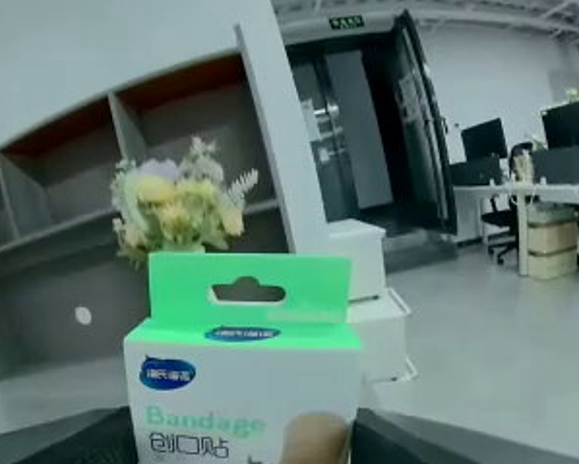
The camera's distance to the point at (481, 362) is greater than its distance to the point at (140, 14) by 78.3cm.
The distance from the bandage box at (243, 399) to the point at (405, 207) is 380.8cm.
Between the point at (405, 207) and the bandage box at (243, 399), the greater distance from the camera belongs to the point at (405, 207).
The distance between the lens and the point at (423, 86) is 280.5cm.
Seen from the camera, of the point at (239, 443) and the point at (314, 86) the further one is the point at (314, 86).
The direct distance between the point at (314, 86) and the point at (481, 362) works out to 319.7cm.
